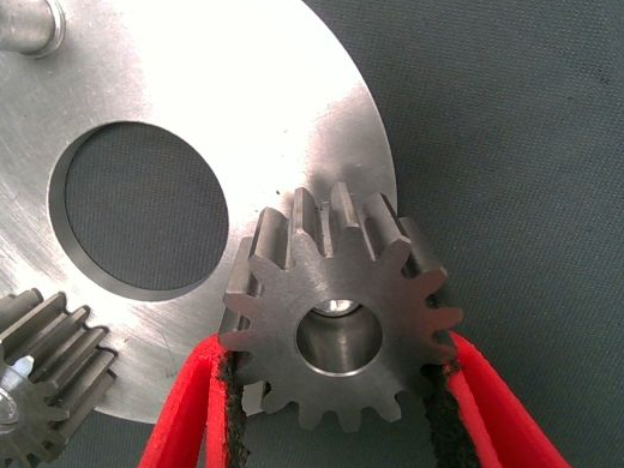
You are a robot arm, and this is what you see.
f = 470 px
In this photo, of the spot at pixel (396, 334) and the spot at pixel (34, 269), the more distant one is the spot at pixel (34, 269).
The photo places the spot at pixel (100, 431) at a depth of 15 cm.
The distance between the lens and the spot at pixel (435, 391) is 8 cm.
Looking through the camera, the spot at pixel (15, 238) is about 13 cm away.
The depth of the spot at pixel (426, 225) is 12 cm.
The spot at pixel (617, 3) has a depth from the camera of 11 cm.
